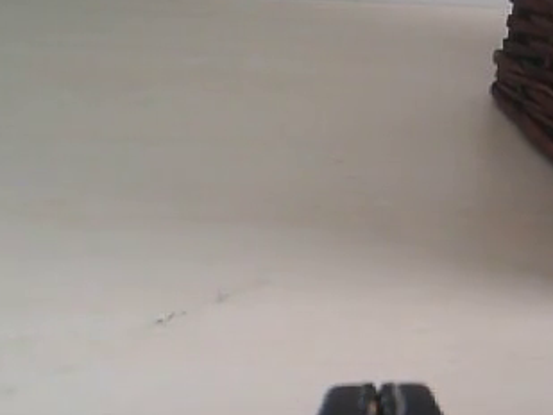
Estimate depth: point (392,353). 363 mm.
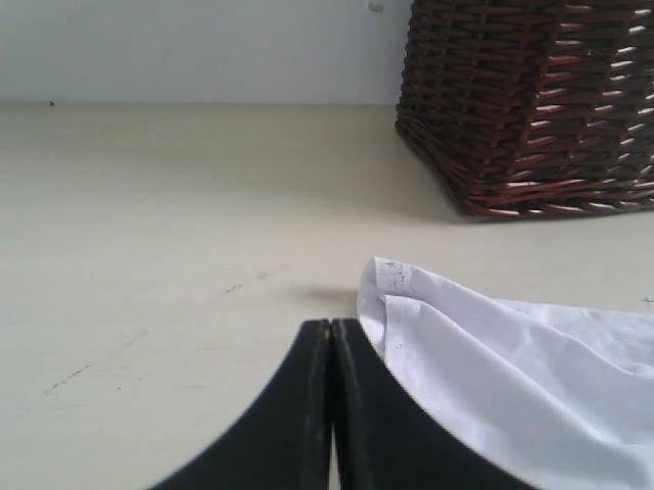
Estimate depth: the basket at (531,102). 384 mm.
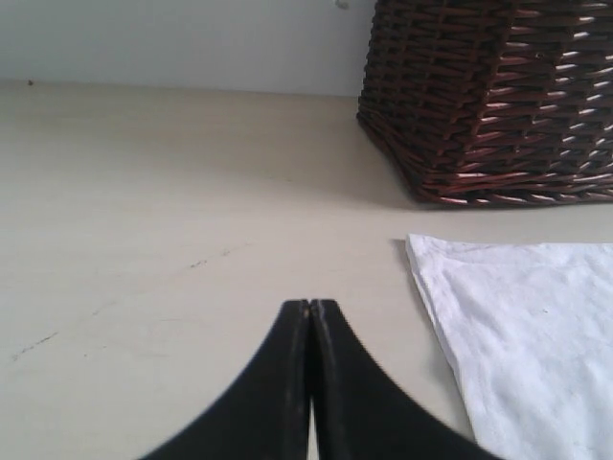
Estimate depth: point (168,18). 583 mm.
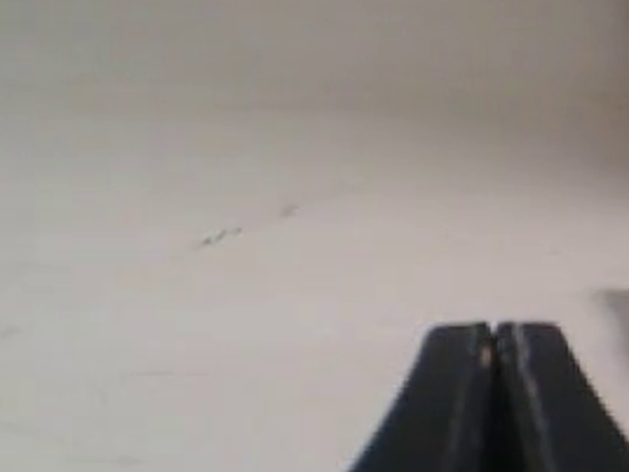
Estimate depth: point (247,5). 484 mm.
